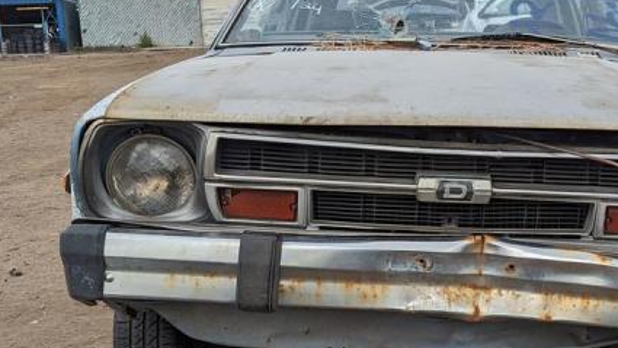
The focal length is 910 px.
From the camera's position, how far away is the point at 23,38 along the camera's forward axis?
4247 cm

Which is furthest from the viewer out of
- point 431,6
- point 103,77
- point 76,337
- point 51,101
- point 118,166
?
point 103,77

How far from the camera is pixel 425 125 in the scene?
6.75ft

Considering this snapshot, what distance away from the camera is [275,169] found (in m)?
2.18

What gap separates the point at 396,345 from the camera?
214 cm

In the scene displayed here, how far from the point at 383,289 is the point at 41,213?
5.24 m

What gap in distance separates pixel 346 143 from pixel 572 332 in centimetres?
68

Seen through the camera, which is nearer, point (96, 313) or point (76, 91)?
point (96, 313)

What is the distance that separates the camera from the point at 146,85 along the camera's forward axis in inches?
96.9

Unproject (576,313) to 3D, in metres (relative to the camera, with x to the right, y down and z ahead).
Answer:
(0.58, 0.31, 1.94)

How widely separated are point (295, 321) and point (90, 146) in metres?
0.63

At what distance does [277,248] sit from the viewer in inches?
80.6

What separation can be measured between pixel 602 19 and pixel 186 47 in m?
40.4

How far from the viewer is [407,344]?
6.98ft

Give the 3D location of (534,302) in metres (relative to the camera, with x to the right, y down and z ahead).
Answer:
(0.49, 0.28, 1.95)

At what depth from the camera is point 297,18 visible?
135 inches

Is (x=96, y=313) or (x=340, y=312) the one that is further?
(x=96, y=313)

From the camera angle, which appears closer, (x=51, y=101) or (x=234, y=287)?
(x=234, y=287)

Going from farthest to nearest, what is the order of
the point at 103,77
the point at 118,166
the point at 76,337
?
1. the point at 103,77
2. the point at 76,337
3. the point at 118,166

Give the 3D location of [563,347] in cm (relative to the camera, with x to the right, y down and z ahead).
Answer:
(59, 41, 207)

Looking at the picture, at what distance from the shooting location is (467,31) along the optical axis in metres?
3.25

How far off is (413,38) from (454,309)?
4.61 feet

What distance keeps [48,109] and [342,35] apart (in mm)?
12117
